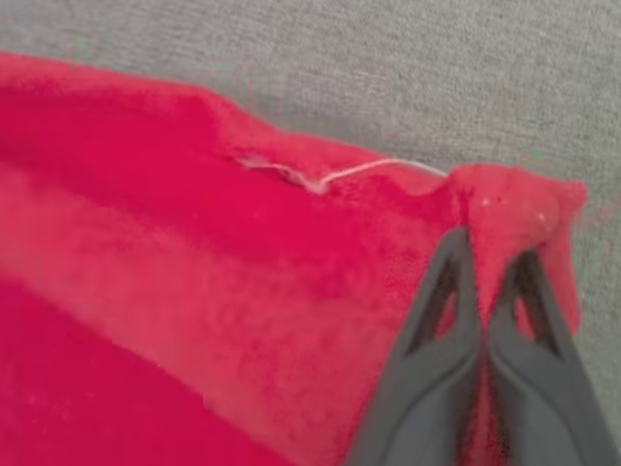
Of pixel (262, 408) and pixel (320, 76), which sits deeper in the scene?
Pixel (320, 76)
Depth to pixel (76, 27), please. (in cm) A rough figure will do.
About 22 centimetres
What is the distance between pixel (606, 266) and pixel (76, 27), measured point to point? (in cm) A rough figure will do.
About 17 centimetres
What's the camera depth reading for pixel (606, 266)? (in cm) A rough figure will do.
About 18 centimetres
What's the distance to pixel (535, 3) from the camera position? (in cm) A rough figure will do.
About 20 centimetres
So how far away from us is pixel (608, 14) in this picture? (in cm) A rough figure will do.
About 20 centimetres
